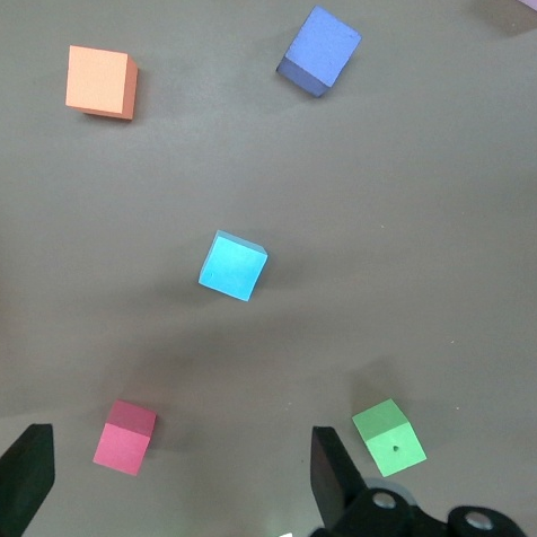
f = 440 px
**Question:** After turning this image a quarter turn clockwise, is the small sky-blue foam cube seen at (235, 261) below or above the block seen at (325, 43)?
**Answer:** above

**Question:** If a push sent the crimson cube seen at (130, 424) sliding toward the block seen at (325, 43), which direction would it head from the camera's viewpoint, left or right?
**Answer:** right

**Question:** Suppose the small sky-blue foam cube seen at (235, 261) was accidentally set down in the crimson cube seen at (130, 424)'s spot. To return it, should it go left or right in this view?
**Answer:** right

